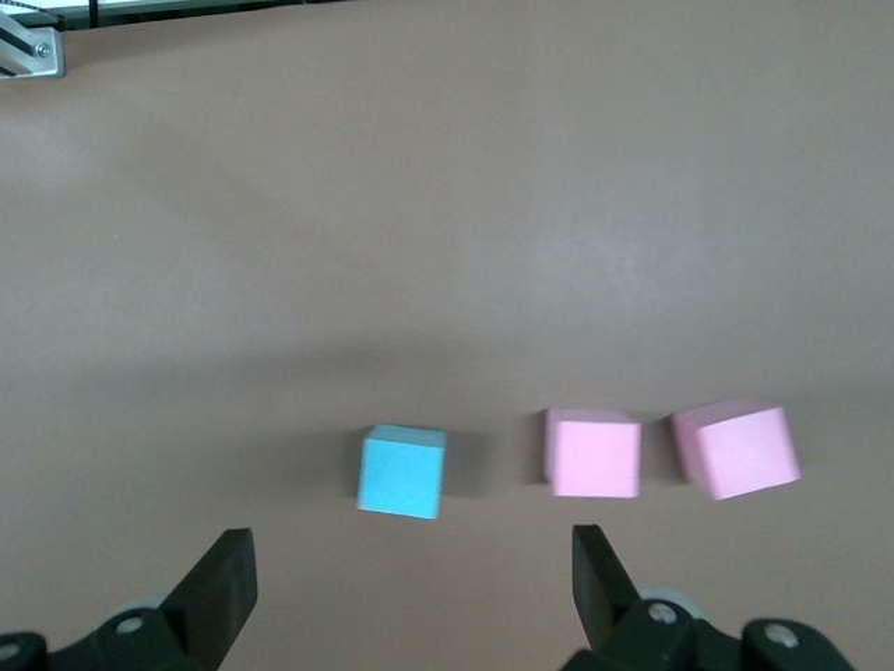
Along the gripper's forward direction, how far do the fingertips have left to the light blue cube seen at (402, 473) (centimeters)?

It's 25.6 cm.

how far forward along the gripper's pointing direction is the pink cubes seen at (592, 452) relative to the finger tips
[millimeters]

251 mm.

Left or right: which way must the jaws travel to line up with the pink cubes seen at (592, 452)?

Should be right.

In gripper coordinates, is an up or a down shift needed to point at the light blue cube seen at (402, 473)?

Go down.

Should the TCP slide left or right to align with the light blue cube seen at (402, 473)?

Going by the photo, left.

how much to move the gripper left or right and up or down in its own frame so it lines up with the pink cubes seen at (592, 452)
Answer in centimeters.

It's 12.4 cm right and 5.9 cm down.

